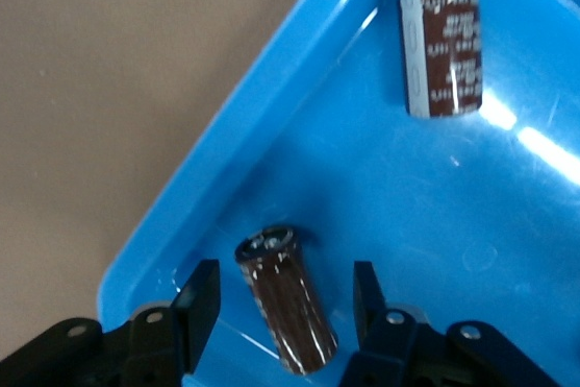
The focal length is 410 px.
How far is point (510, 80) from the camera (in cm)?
17.2
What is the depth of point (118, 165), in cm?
18.9
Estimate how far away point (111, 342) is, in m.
0.11
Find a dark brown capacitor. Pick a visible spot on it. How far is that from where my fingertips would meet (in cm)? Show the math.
Where the fingertips would meet: at (285, 295), depth ~ 16.4 cm
Dark brown capacitor: at (269, 258), depth ~ 16.4 cm
Ahead = object depth - fingertip depth = 16.4 - 16.4 = 0.0 cm
Right of the fingertips ~ -0.6 cm
Down from the fingertips ~ -1.5 cm
Straight-line distance = sqrt(ahead**2 + right**2 + down**2) = sqrt(0.0**2 + (-0.6)**2 + (-1.5)**2) = 1.6 cm
